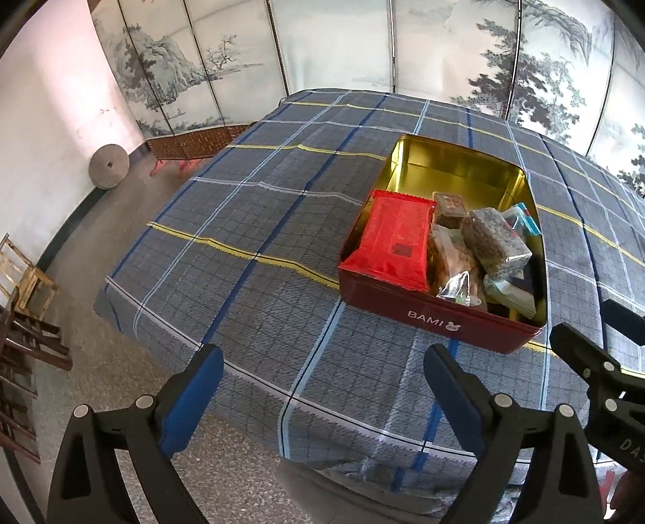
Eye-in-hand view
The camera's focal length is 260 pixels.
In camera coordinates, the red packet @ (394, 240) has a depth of 19 centimetres.
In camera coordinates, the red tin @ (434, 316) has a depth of 18 centimetres.
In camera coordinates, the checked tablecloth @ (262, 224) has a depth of 30 centimetres.
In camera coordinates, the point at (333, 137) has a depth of 41 centimetres.
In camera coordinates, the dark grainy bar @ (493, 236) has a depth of 17 centimetres.
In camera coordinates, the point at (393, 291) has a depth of 17 centimetres.
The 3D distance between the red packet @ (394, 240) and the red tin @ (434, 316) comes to 6 centimetres.
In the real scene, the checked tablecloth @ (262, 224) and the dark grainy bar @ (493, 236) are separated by 24 centimetres, point to point.
